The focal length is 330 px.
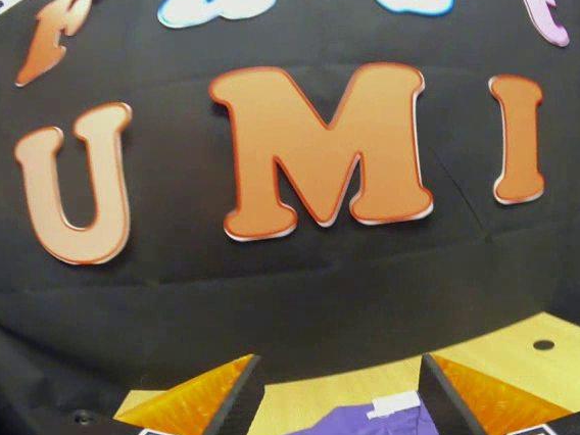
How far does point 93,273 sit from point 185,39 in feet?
1.803

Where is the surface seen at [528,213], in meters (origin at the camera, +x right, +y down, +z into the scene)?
(0.558, -0.015, 0.622)

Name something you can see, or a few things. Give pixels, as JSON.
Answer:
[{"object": "label", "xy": [392, 405]}]

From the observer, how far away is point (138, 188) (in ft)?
1.808

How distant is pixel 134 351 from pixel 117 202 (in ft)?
1.225

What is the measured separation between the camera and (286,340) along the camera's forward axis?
0.618 metres

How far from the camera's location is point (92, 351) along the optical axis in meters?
0.615

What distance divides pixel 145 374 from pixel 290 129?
685 mm

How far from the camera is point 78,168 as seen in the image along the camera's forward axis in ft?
1.794

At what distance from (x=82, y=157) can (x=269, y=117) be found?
1.250 ft

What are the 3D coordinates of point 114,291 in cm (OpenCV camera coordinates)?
(-36.7, 16.6, 59.1)

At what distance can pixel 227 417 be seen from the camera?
0.088m

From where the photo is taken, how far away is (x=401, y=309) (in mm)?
628

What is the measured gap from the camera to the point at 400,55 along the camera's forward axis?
0.532 metres

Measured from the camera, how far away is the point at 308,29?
1.731 ft
